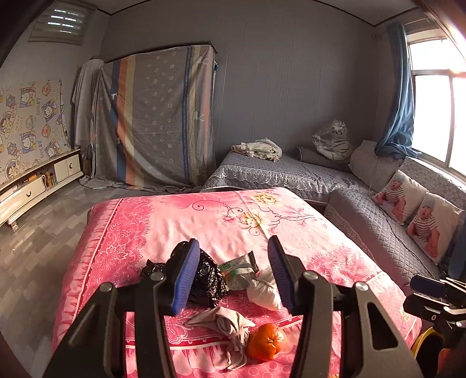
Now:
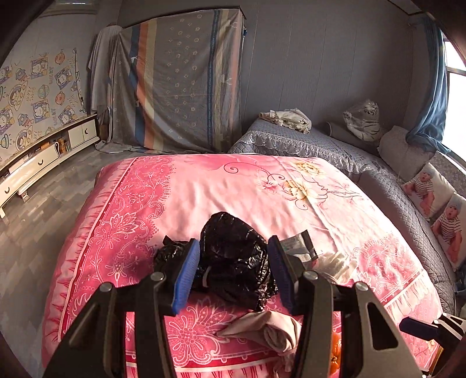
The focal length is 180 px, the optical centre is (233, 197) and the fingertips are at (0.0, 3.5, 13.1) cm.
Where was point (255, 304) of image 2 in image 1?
[208, 301]
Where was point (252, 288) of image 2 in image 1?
[205, 290]
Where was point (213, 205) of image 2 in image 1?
[183, 237]
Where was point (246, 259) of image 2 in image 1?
[199, 270]
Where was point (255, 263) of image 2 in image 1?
[205, 273]
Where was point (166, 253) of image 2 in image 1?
[148, 270]
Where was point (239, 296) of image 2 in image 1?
[198, 296]
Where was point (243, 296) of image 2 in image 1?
[199, 295]
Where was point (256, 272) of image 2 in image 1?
[206, 279]
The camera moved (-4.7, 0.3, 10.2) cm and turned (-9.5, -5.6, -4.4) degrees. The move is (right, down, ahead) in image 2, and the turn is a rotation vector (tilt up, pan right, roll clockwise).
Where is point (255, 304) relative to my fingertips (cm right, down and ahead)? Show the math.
Same point in image 1: (208, 301)
Lens distortion: too large to triangulate
Depth by eye ≈ 16.7 cm
Right of the camera ≈ 2.4 cm
Down from the camera ≈ 11.5 cm
Offset = (right, down, depth) - fingertips = (2.4, 11.5, 16.7) - (0.0, 3.5, 13.1) = (2.4, 8.0, 3.6) cm
If I closed now, would that point be between the fingertips? no
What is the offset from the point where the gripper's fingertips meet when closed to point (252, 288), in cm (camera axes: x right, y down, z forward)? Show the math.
Same point in image 1: (205, 290)
Lens distortion: too large to triangulate
Depth by eye ≈ 16.6 cm
Right of the camera ≈ 2.0 cm
Down from the camera ≈ 9.3 cm
Offset = (right, down, depth) - fingertips = (2.0, 9.3, 16.6) - (0.0, 3.5, 13.1) = (2.0, 5.8, 3.5) cm
If I closed now, would that point be between the fingertips? no
